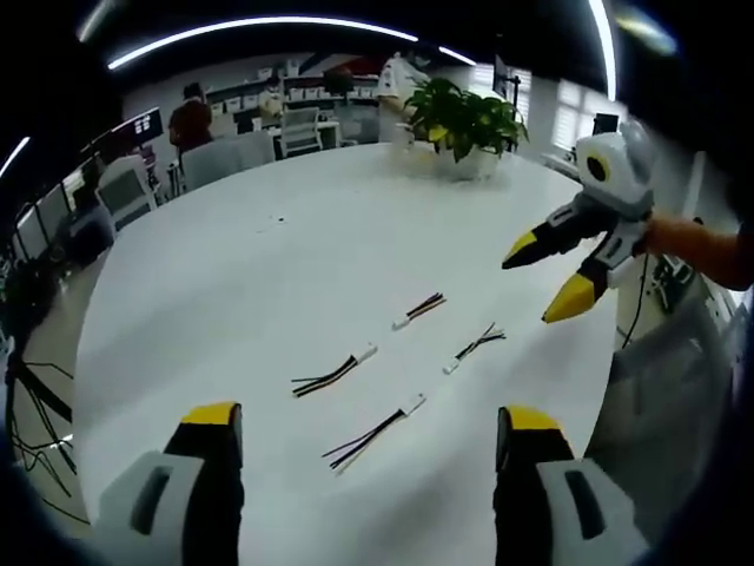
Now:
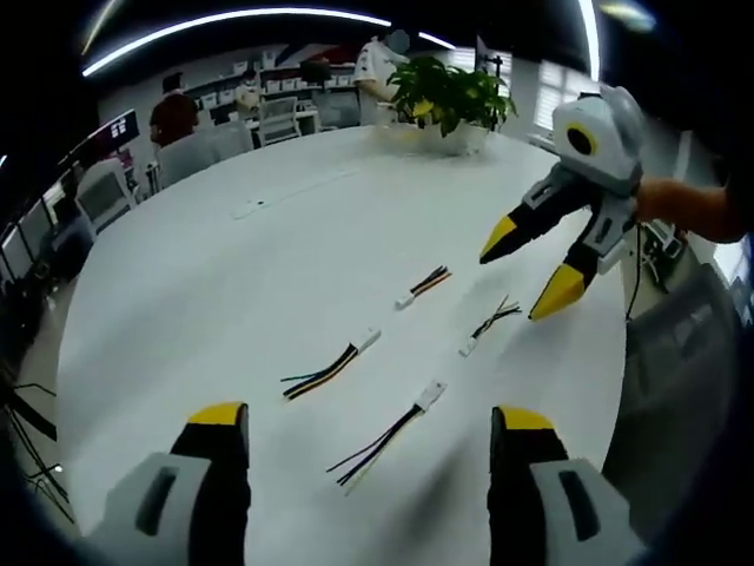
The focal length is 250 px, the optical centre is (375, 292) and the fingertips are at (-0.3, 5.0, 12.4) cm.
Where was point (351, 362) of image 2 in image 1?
[351, 371]
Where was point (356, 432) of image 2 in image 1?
[349, 427]
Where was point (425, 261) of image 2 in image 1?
[424, 287]
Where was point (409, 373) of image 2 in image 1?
[398, 385]
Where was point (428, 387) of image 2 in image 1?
[411, 396]
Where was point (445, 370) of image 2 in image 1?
[428, 384]
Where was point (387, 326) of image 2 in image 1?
[383, 343]
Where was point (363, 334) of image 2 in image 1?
[363, 347]
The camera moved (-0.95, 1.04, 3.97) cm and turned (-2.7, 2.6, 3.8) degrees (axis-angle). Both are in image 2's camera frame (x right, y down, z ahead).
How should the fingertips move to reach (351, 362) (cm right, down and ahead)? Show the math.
Same point in image 1: (351, 371)
Lens distortion: small
Corrected for the turn = (351, 371) rotated by (2.7, -2.6, -3.8) degrees = (345, 360)
Parallax in x = 345 - 351 = -6 px, too small to triangulate
Depth by eye ≈ 19.0 cm
Right of the camera ≈ -1.8 cm
Down from the camera ≈ 5.5 cm
Offset = (right, down, depth) - fingertips = (-1.8, 5.5, 19.0) - (-0.3, 5.0, 12.4) = (-1.5, 0.5, 6.6) cm
Between the fingers? no
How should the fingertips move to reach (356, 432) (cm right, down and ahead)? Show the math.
Same point in image 1: (349, 427)
Lens distortion: too large to triangulate
Depth by eye ≈ 15.1 cm
Right of the camera ≈ -1.3 cm
Down from the camera ≈ 9.5 cm
Offset = (right, down, depth) - fingertips = (-1.3, 9.5, 15.1) - (-0.3, 5.0, 12.4) = (-1.0, 4.5, 2.7) cm
Between the fingers? no
